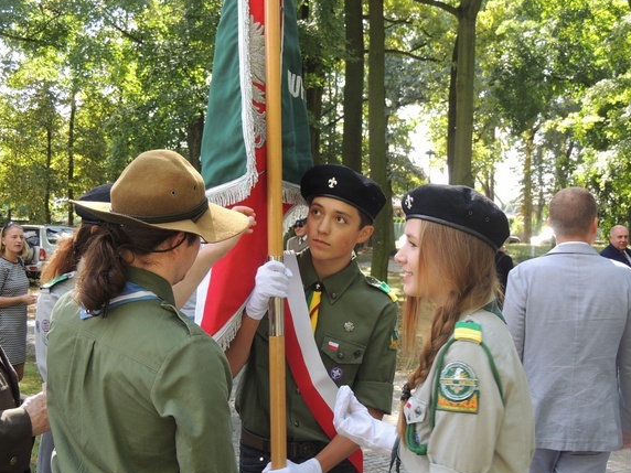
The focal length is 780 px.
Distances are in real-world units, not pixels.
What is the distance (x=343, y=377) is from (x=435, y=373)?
114 cm

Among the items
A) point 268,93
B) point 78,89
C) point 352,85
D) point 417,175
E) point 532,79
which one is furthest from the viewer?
point 417,175

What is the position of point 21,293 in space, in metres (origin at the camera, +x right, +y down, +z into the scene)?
(-2.93, 0.57, 7.72)

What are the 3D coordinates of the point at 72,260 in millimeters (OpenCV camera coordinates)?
(-1111, 111, 3539)

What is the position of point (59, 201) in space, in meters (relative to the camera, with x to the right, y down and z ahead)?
(-11.72, -1.61, 35.39)

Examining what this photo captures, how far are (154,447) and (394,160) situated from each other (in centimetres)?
3698

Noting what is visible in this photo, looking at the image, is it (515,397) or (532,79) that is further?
(532,79)

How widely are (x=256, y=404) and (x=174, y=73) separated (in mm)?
15120

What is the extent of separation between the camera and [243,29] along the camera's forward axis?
326cm

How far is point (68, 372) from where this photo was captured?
2117 mm

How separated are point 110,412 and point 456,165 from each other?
1151 cm

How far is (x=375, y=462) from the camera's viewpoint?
281 inches

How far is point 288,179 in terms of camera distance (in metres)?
3.46

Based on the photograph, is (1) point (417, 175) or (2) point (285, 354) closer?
(2) point (285, 354)

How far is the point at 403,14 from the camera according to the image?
2315 cm

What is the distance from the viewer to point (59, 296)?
3462 mm

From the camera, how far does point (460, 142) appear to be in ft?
42.8

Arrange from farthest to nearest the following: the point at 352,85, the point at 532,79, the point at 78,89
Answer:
the point at 78,89
the point at 532,79
the point at 352,85

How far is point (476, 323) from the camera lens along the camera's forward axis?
87.5 inches

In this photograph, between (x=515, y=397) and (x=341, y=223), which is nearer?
(x=515, y=397)

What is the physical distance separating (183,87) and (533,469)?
14529 mm

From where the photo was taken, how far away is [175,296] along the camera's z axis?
2886mm

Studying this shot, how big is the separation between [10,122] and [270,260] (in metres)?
30.0
